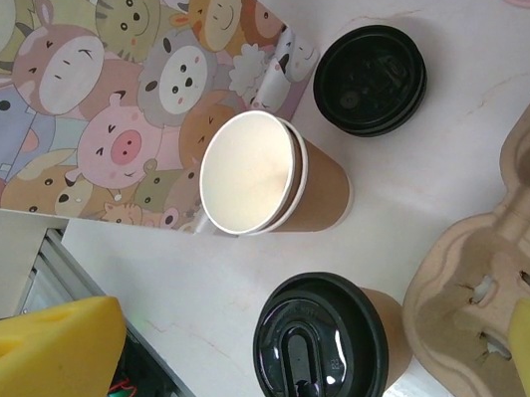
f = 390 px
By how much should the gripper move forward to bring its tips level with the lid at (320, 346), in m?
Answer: About 0.077 metres, forward only.
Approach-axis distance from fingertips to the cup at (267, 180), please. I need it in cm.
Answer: 16.2 centimetres along the approach axis.
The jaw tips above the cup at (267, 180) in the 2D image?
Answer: No.
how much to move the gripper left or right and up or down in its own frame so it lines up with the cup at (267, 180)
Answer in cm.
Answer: The gripper should go 3.2 centimetres left and 4.6 centimetres down.
